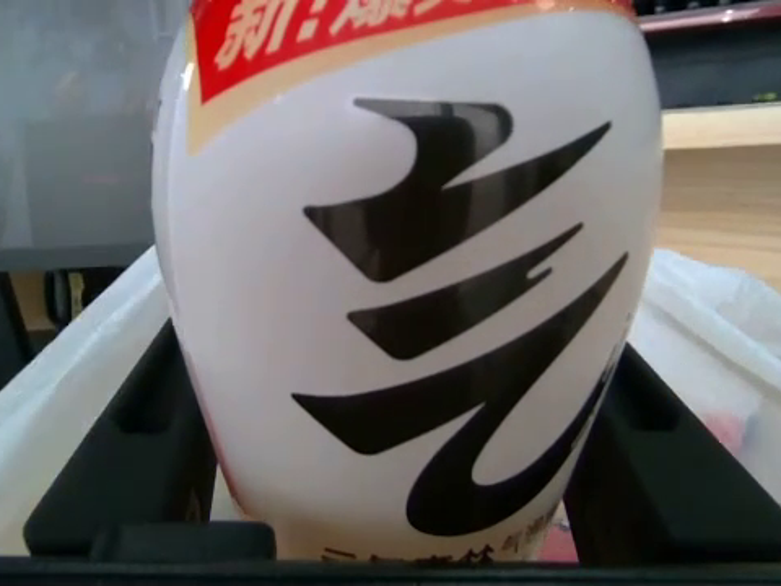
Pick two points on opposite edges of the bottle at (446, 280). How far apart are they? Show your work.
Physical size ≈ 6.3 cm
Edges: (166, 280), (643, 280)
Apparent size = 643 - 166 = 477 px
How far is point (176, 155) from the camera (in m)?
0.063
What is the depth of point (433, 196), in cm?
5.6
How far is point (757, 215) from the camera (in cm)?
35.7
